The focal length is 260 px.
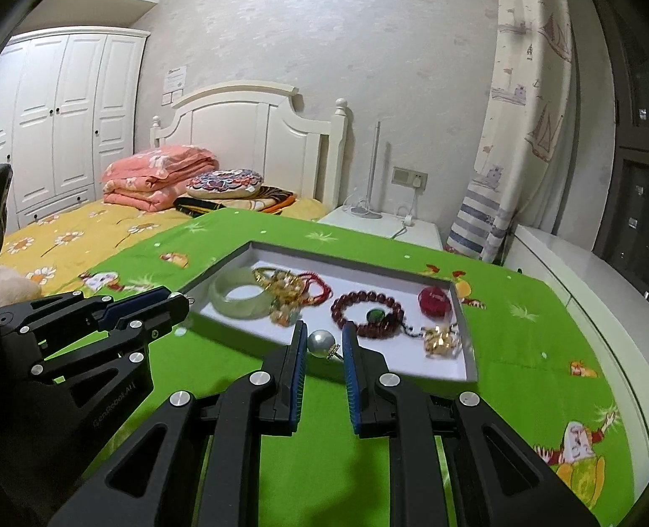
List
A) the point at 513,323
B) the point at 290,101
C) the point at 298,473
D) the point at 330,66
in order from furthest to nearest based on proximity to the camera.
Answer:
1. the point at 290,101
2. the point at 330,66
3. the point at 513,323
4. the point at 298,473

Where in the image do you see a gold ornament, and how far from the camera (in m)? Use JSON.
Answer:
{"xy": [442, 340], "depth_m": 0.229}

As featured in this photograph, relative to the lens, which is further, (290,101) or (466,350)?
(290,101)

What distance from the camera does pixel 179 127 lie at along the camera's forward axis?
4.698 ft

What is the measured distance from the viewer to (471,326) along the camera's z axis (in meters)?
0.275

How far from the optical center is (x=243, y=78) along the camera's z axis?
47.59 inches

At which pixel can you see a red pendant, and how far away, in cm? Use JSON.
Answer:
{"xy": [436, 301], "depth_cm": 27.9}

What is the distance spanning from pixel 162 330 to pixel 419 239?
0.976 metres

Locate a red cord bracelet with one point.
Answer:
(318, 287)

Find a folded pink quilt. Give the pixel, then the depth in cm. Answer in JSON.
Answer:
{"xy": [158, 182], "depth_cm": 108.5}

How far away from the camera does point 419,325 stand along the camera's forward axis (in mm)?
268

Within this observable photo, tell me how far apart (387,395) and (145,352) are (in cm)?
10.2

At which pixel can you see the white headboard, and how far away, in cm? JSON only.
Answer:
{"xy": [255, 128], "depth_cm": 128.5}

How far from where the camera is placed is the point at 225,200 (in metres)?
1.017

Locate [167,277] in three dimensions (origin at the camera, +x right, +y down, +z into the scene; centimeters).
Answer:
(-21.2, 1.8, 30.5)

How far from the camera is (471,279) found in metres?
0.390

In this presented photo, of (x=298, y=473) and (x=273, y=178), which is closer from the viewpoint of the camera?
(x=298, y=473)

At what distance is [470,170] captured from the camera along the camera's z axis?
1054 mm

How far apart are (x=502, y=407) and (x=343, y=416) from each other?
0.486 ft

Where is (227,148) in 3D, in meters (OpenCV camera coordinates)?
(-0.593, -0.703, 1.392)

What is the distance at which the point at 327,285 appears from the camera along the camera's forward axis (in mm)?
320

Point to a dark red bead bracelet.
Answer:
(366, 313)

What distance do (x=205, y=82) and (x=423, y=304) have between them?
1.849m
